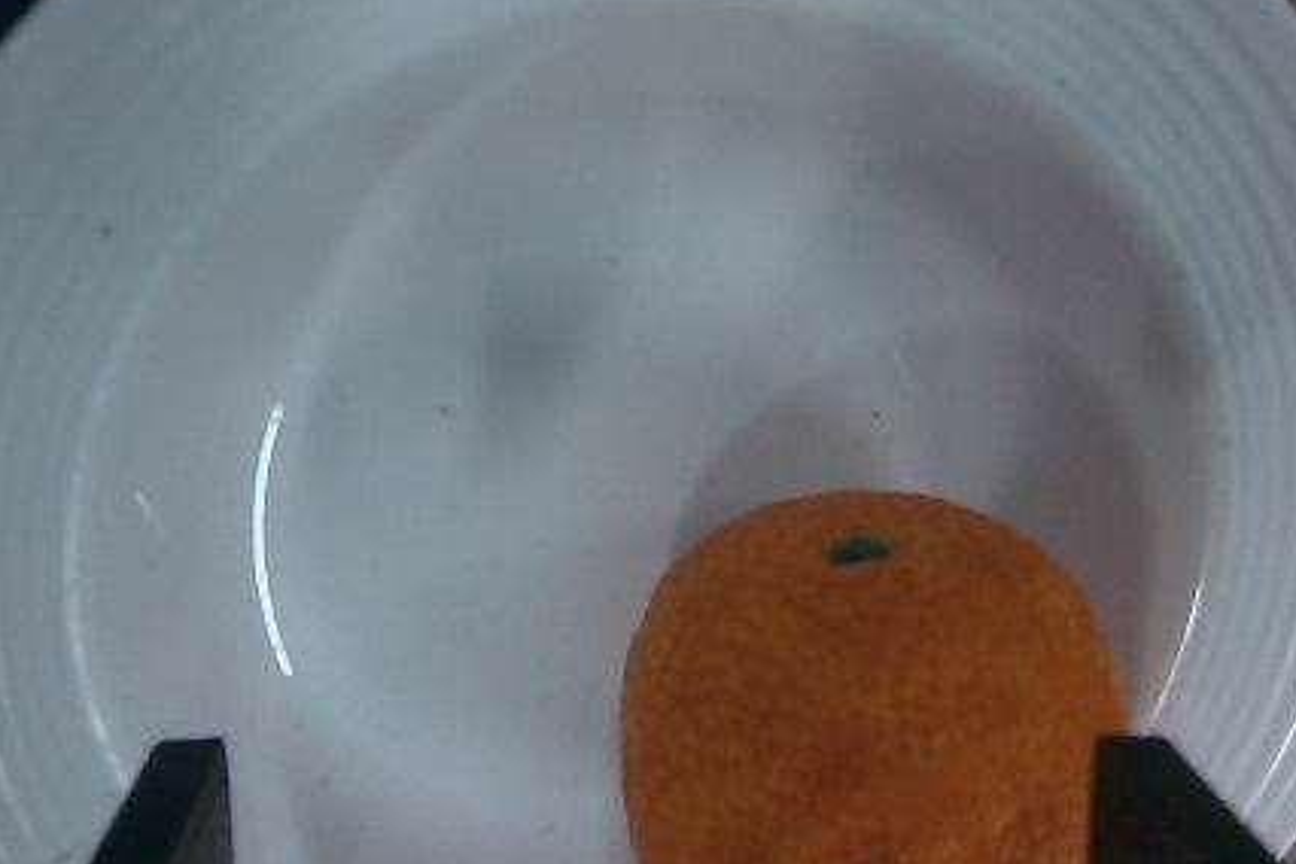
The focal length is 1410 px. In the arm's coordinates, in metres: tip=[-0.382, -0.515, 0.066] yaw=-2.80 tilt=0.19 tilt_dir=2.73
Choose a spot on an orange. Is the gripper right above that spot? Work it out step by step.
Orange: pixel (871, 679)
Going straight down, the gripper lands at: (565, 546)
Gap right in the image: about 0.031 m
Gap up in the image: about 0.002 m
Image right, in the arm's axes = (cos(yaw), sin(yaw)) = (cos(-2.80), sin(-2.80)) = (-0.942, -0.335)
Image up, in the arm's axes = (-sin(yaw), cos(yaw)) = (0.335, -0.942)
Move = gap right * image right + gap up * image up = 0.031 * (-0.942, -0.335) + 0.002 * (0.335, -0.942) = (-0.029, -0.012) m
Goal = tip + move = (-0.382, -0.515) + (-0.029, -0.012) = (-0.411, -0.527) m
Distance to move = sqrt((-0.029)^2 + (-0.012)^2) = 0.031 m
Lined up (within 0.02 m)? 0.031 >= 0.02, so no
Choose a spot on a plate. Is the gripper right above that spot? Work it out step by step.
Plate: pixel (600, 141)
Going straight down, the gripper lands at: (565, 546)
Gap right in the image: about 0.004 m
Gap up in the image: about 0.065 m
Image right, in the arm's axes = (cos(yaw), sin(yaw)) = (cos(-2.80), sin(-2.80)) = (-0.942, -0.335)
Image up, in the arm's axes = (-sin(yaw), cos(yaw)) = (0.335, -0.942)
Move = gap right * image right + gap up * image up = 0.004 * (-0.942, -0.335) + 0.065 * (0.335, -0.942) = (0.018, -0.063) m
Goal = tip + move = (-0.382, -0.515) + (0.018, -0.063) = (-0.364, -0.578) m
Distance to move = sqrt(0.018^2 + (-0.063)^2) = 0.066 m
Lined up (within 0.02 m)? 0.066 >= 0.02, so no
